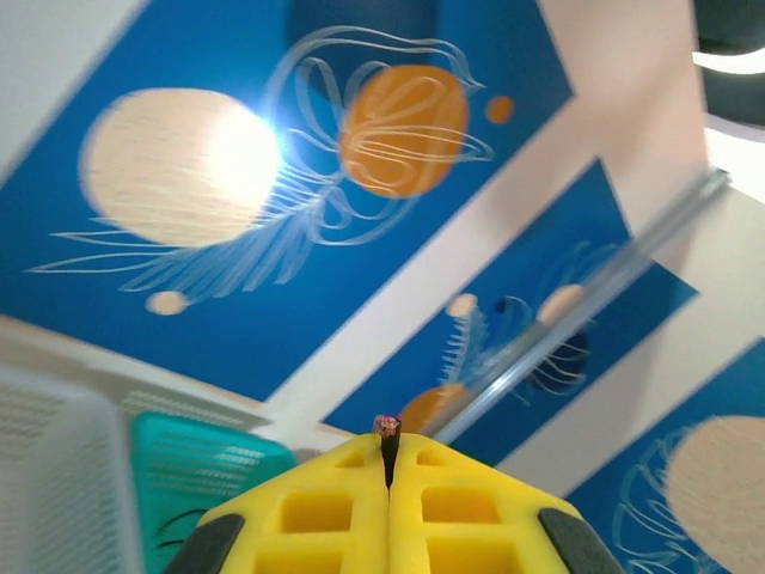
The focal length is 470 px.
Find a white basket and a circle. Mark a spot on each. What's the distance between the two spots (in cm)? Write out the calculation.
White basket: pixel (67, 501), depth ≈ 45.0 cm
Circle: pixel (179, 164), depth ≈ 44.7 cm
Gap across the image ≈ 34.3 cm
Depth gap = 45.0 − 44.7 = 0.3 cm
Total distance = √(gap across the image² + depth gap²) = √(34.3² + 0.3²) = 34.3 cm
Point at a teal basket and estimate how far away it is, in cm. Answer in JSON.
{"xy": [193, 465], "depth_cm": 61.1}
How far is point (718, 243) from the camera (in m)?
0.82
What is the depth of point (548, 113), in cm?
60.9
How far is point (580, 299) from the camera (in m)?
0.90
